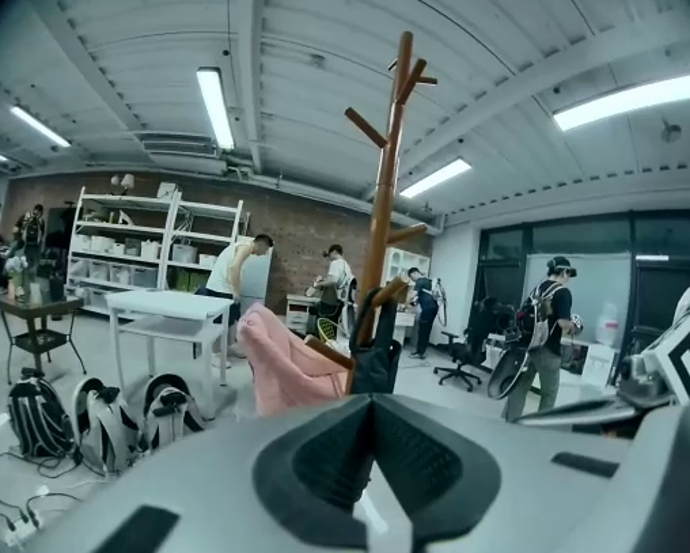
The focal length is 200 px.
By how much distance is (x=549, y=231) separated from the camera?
223.7 centimetres

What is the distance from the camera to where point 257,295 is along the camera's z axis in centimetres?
269.8

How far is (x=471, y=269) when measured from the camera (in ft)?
10.79

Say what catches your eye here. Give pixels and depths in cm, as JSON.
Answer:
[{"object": "umbrella", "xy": [376, 351], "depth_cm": 26.7}, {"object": "rack", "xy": [387, 180], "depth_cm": 31.5}]

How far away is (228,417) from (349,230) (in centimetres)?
327.3

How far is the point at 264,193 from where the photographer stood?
3.25m

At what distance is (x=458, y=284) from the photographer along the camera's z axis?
3.44 meters

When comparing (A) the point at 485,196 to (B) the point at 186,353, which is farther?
(A) the point at 485,196

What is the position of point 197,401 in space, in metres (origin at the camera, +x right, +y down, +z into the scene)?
(-1.115, 0.886, 1.191)

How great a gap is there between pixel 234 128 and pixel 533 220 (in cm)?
445.9

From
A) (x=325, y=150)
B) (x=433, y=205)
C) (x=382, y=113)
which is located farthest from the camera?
(x=433, y=205)

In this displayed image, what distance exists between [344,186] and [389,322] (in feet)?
11.89

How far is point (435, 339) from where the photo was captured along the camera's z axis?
3395 mm

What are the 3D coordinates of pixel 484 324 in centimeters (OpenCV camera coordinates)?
(155.8, 51.6, 194.2)

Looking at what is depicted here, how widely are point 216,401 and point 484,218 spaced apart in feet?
13.95

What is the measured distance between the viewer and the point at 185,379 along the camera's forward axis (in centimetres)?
141.7

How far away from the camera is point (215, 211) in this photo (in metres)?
2.63
